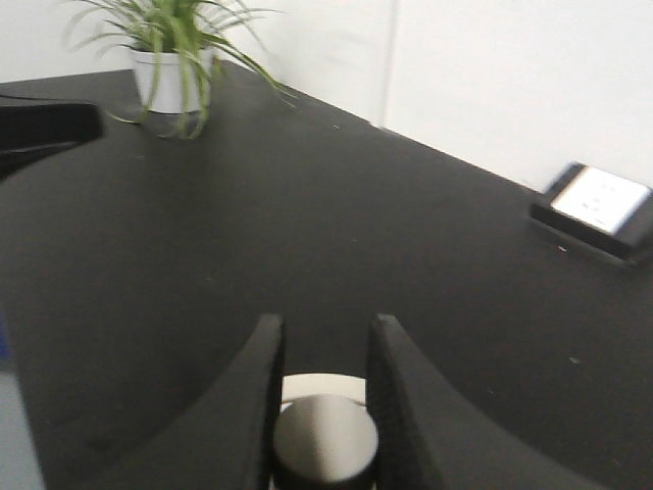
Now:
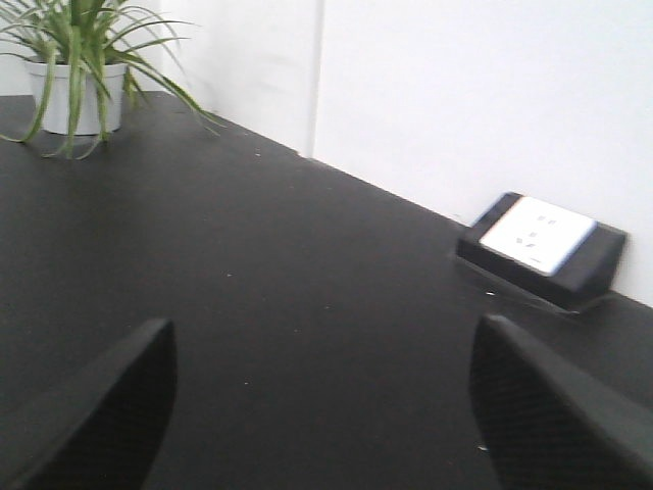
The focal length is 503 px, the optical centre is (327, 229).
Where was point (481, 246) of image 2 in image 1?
[552, 210]
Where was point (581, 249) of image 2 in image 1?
[638, 212]
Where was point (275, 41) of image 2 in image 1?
[349, 20]
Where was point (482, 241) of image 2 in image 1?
[553, 205]
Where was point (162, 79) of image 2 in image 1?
[242, 56]
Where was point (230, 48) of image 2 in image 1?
[300, 24]
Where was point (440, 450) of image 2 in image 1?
[542, 365]
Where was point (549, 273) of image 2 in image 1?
[611, 232]
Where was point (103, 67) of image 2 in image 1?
[199, 52]
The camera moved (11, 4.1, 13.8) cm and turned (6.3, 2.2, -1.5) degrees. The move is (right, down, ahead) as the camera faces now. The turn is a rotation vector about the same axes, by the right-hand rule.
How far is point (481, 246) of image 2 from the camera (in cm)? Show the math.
Match in image 1: (552, 210)
Lens distortion: small
Corrected for the turn = (552, 210) rotated by (-6.3, -2.2, 1.5) degrees = (529, 271)
Parallax in x = 529 - 481 = 48 px
Pixels from centre = 529 - 327 = 202 px
Depth = (focal length × move right - pixels from centre × move ahead) / parallax = (503 × 11 - 202 × 13.8) / 48 = (5533 - 2787.6) / 48 = 2745.4 / 48 = 57.2 cm
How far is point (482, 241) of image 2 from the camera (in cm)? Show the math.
Match in image 1: (553, 205)
Lens distortion: small
Corrected for the turn = (553, 205) rotated by (-6.3, -2.2, 1.5) degrees = (530, 266)
Parallax in x = 530 - 482 = 48 px
Pixels from centre = 530 - 327 = 203 px
Depth = (focal length × move right - pixels from centre × move ahead) / parallax = (503 × 11 - 203 × 13.8) / 48 = (5533 - 2801.4) / 48 = 2731.6 / 48 = 56.9 cm
